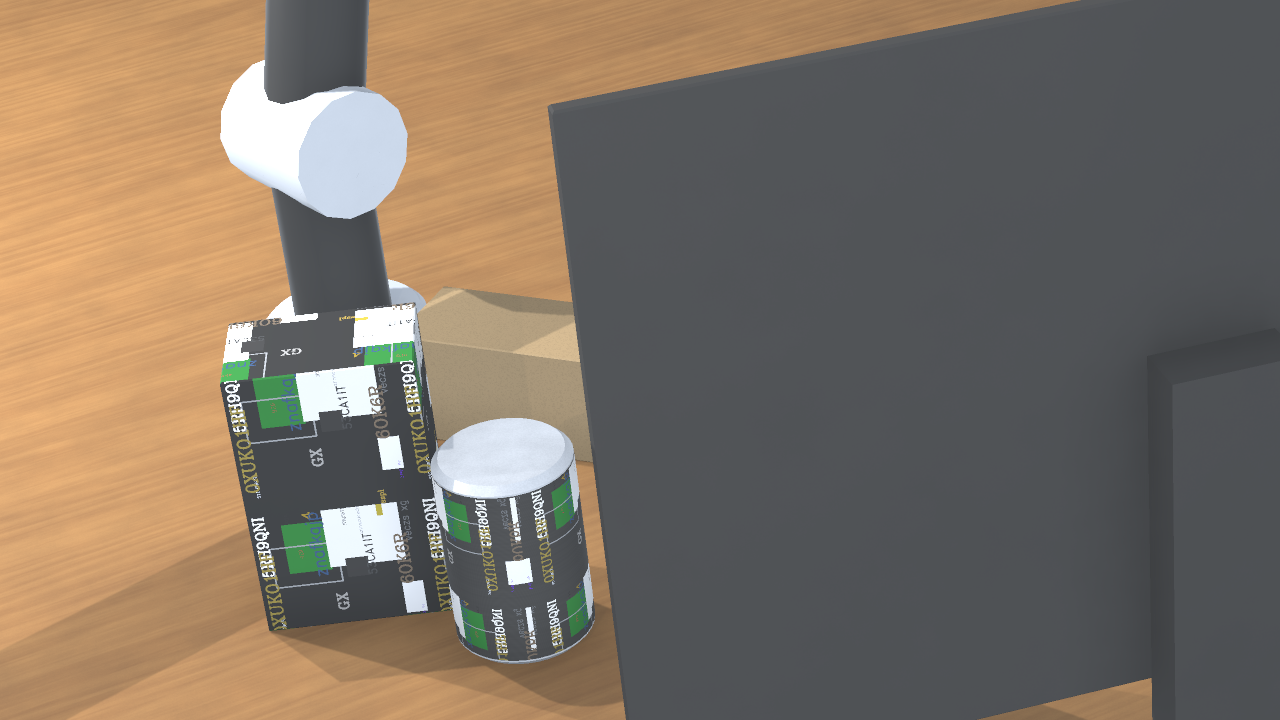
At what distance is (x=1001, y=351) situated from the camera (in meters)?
1.118

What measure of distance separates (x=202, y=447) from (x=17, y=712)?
0.264 metres

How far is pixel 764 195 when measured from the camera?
3.475ft

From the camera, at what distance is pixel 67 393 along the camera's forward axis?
1779mm

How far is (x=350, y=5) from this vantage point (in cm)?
164.9

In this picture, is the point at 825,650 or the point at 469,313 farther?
the point at 469,313

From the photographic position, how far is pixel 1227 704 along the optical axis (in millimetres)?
1196

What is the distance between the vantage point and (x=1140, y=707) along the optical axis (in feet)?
4.567

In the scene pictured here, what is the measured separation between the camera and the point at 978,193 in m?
1.082

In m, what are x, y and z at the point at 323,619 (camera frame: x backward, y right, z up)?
(-1.523, -0.170, -0.139)

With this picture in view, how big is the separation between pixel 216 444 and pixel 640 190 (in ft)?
2.350

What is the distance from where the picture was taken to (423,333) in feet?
5.434

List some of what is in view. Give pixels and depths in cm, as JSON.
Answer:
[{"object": "can", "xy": [513, 540], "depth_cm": 143.4}]

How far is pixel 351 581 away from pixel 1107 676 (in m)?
0.467

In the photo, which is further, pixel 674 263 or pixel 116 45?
pixel 116 45

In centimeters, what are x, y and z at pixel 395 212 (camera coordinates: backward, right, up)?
(-195.7, -16.9, 10.2)

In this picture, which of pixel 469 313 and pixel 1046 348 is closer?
pixel 1046 348

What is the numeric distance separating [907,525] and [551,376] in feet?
1.663
